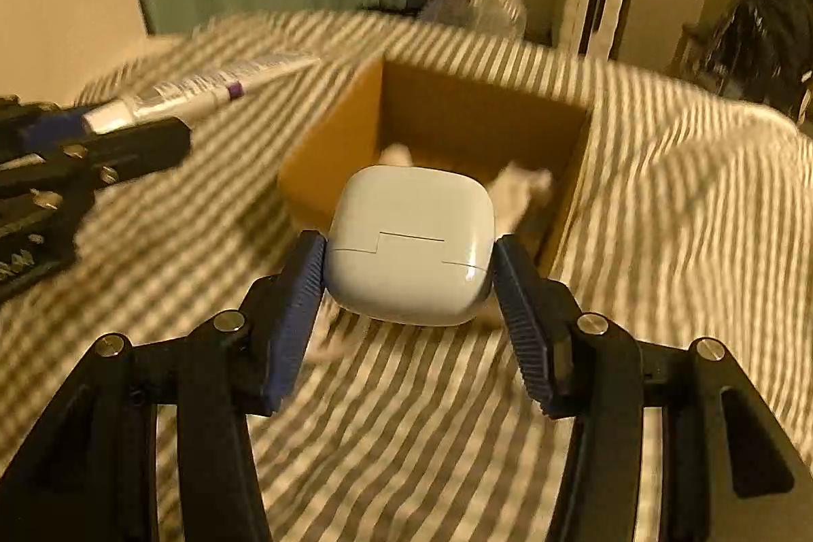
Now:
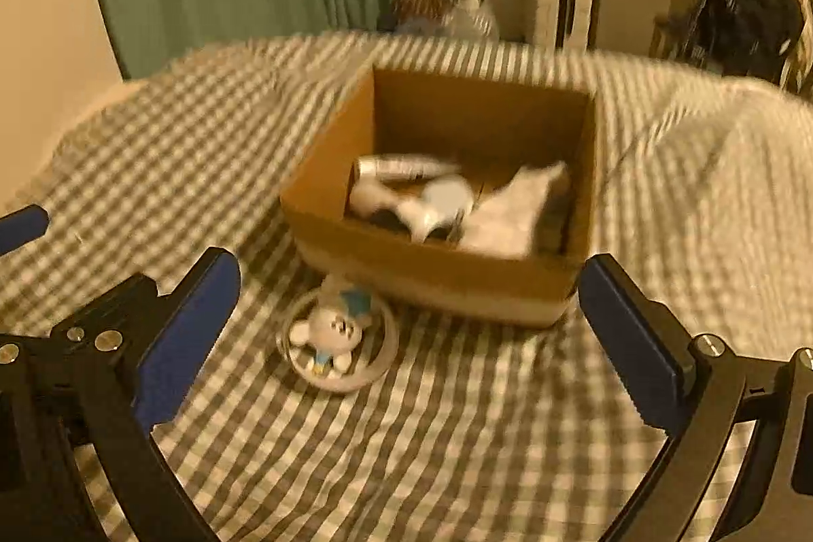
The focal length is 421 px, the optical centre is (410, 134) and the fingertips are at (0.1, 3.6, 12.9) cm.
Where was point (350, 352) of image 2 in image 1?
[327, 326]
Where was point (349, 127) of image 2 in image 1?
[355, 113]
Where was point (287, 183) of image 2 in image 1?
[291, 159]
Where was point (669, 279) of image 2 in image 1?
[634, 303]
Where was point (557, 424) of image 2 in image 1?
[500, 421]
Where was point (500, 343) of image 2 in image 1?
[466, 336]
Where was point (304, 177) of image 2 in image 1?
[306, 156]
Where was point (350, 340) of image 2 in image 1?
[328, 315]
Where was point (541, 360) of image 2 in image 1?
[500, 358]
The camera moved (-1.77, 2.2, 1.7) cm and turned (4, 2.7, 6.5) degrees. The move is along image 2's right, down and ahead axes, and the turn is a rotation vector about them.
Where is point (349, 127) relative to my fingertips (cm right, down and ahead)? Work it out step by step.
In image 1: (355, 113)
Lens distortion: small
Without the rotation = (355, 113) rotated by (-4, -2.7, -6.5) degrees = (334, 150)
Parallax in y = 150 - 127 = 23 px
Pixels from centre = 150 - 134 = 16 px
Depth = (focal length × move down - pixels from centre × move ahead) / parallax = (421 × 2.2 - 16 × 1.7) / 23 = (926.2 - 27.2) / 23 = 899 / 23 = 39.1 cm
Right of the camera = (x - centre x) × depth / focal length = (349 - 410) × 39.1 / 421 = -5.7 cm
Down from the camera = (y - centre y) × depth / focal length = (127 - 134) × 39.1 / 421 = -0.7 cm
Offset = (right, down, depth) - fingertips = (-5.7, -0.7, 39.1) - (0.1, 3.6, 12.9) = (-5.8, -4.3, 26.2) cm
Between the fingers? no
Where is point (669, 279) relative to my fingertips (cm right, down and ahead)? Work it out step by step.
In image 1: (634, 303)
Lens distortion: too large to triangulate
Estimated depth ≈ 25.8 cm
Right of the camera ≈ 19.4 cm
Down from the camera ≈ 10.8 cm
Offset = (right, down, depth) - fingertips = (19.4, 10.8, 25.8) - (0.1, 3.6, 12.9) = (19.3, 7.2, 12.9) cm
Between the fingers? no
